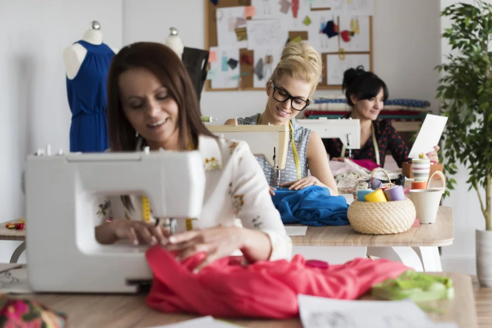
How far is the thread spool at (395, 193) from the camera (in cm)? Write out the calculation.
Edge pixels: (384, 193), (404, 193)
Physical size ~ 6.5 cm
Apparent size = 404 - 384 = 20 px
Focal length ~ 650 px
Distance = focal length * physical size / apparent size = 650 * 6.5 / 20 = 211.2 cm
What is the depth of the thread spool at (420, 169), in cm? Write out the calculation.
Edge pixels: (420, 158), (421, 182)
Physical size ~ 8.4 cm
Apparent size = sqrt((421 - 420)**2 + (182 - 158)**2) = 24 px
Distance = focal length * physical size / apparent size = 650 * 8.4 / 24 = 227.5 cm
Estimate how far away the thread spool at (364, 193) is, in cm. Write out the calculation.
Edge pixels: (357, 190), (373, 190)
Physical size ~ 5.1 cm
Apparent size = 373 - 357 = 16 px
Distance = focal length * physical size / apparent size = 650 * 5.1 / 16 = 207.2 cm
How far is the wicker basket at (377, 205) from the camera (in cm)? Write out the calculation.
Edge pixels: (347, 211), (415, 211)
Physical size ~ 21.2 cm
Apparent size = 415 - 347 = 68 px
Distance = focal length * physical size / apparent size = 650 * 21.2 / 68 = 202.6 cm
